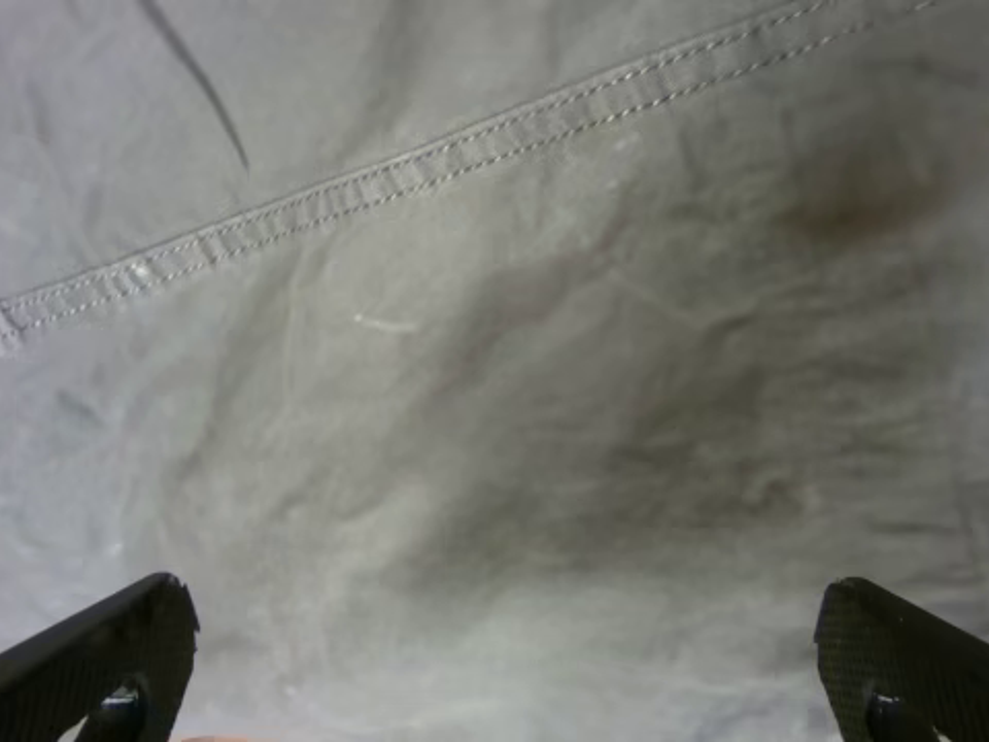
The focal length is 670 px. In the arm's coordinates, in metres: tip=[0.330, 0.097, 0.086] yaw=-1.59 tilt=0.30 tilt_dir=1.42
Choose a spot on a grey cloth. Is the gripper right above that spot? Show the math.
Grey cloth: pixel (691, 349)
Spot straight below the gripper: (611, 370)
Gap right in the picture ≈ 0.020 m
Gap up in the picture ≈ 0.008 m
Picture right, in the arm's axes = (cos(yaw), sin(yaw)) = (cos(-1.59), sin(-1.59)) = (-0.019, -1.000)
Picture up, in the arm's axes = (-sin(yaw), cos(yaw)) = (1.000, -0.019)
Move = gap right · picture right + gap up · picture up = 0.020 · (-0.019, -1.000) + 0.008 · (1.000, -0.019) = (0.008, -0.020) m
New position = tip + move = (0.330, 0.097) + (0.008, -0.020) = (0.338, 0.077) m
Length of the move = √(0.008² + (-0.020)²) = 0.022 m
Lined up (within 0.02 m)? 0.022 ≥ 0.02, so no
